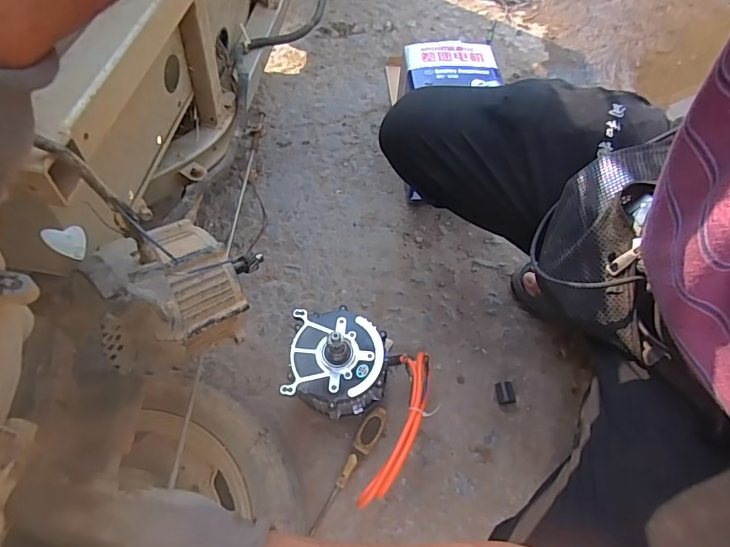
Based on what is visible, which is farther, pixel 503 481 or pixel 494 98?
pixel 503 481

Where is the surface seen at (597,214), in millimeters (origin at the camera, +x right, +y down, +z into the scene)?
(234, -60, 469)

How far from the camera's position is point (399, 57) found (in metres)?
1.088

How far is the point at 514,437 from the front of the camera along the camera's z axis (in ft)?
2.268

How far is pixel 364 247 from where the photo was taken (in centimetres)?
84.6

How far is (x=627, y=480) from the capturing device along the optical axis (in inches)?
14.44

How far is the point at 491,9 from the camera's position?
1217 millimetres

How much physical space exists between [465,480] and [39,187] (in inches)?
23.84

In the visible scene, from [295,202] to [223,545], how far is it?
69.9cm

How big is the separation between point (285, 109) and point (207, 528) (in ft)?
2.978

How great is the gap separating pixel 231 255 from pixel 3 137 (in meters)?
0.654

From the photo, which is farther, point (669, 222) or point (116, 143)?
point (116, 143)

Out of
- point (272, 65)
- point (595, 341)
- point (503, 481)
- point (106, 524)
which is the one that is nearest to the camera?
point (106, 524)

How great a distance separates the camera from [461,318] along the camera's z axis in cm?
78.5

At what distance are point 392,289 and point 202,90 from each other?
0.431m

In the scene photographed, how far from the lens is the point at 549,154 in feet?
1.732

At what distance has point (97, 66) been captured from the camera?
1.251ft

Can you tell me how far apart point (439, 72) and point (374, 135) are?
0.199 metres

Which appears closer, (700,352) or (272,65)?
(700,352)

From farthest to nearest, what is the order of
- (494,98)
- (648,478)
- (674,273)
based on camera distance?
(494,98), (648,478), (674,273)

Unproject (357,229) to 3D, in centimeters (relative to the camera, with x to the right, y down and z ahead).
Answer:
(-1.3, -8.0, 86.5)

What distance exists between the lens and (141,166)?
2.018 ft

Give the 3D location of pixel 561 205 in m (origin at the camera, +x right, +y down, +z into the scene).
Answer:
(0.211, -0.074, 0.504)
